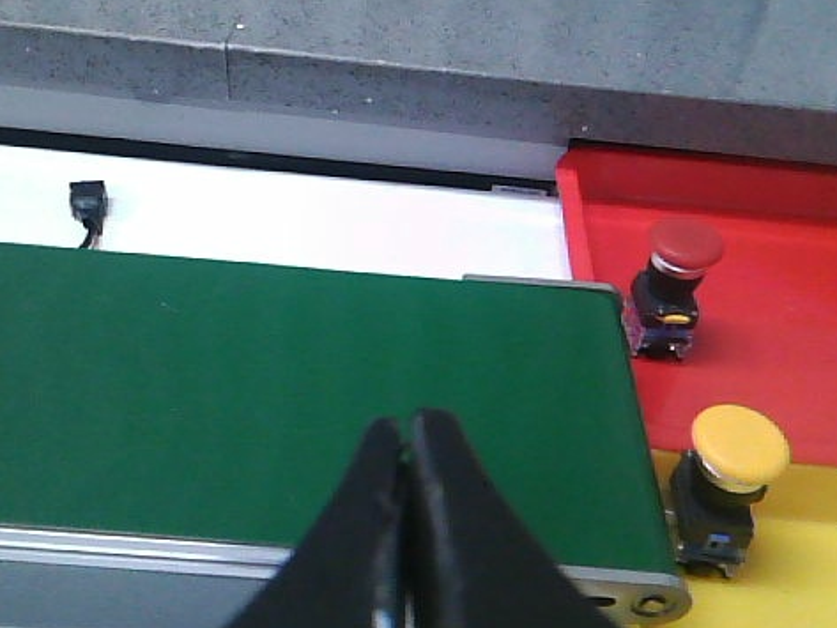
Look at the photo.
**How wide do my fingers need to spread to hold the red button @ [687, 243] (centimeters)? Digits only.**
3.6

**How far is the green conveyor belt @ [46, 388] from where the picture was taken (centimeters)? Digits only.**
35.3

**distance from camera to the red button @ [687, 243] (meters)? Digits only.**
0.447

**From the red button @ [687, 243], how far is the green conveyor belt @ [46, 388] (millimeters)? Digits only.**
309

